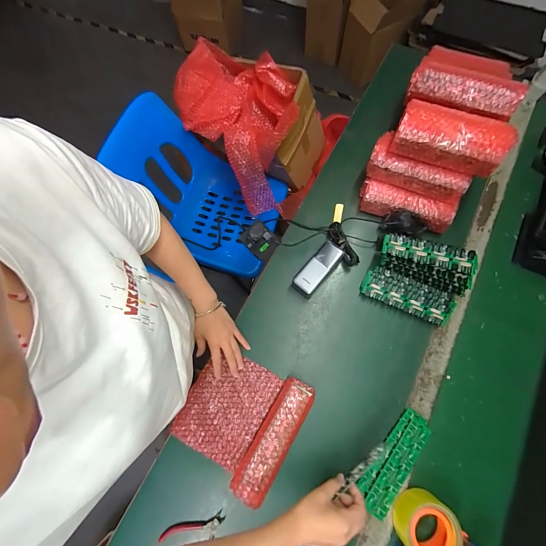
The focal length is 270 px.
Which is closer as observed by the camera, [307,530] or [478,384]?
[307,530]

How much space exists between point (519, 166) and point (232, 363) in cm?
90.9

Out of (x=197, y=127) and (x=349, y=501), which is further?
(x=197, y=127)

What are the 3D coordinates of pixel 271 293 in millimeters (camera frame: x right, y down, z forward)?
(-5, 49, 630)

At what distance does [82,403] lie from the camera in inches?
8.98

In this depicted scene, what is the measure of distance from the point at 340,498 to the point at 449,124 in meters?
0.70

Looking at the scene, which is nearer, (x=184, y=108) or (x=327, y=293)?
(x=327, y=293)

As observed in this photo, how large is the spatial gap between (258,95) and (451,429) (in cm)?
107.7

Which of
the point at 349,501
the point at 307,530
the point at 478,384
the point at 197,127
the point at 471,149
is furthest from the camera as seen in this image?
the point at 197,127

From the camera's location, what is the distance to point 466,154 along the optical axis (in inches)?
20.29

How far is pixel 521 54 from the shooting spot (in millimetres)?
1374

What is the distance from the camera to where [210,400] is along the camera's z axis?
557mm

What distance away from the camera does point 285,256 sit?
648mm

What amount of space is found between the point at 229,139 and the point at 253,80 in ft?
0.82

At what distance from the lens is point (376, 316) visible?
0.60 m

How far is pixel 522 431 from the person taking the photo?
0.54 m

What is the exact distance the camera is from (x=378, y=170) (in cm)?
60.5

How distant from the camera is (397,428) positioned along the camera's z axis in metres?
0.53

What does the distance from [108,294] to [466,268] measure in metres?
0.62

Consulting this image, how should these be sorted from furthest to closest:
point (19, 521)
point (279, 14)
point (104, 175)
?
point (279, 14) → point (104, 175) → point (19, 521)

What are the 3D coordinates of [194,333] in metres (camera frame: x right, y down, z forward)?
(-0.166, 0.129, 0.563)

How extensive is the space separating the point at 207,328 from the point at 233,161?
54.6 cm

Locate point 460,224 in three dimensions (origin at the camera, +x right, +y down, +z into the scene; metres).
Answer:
(0.452, -0.118, 0.644)
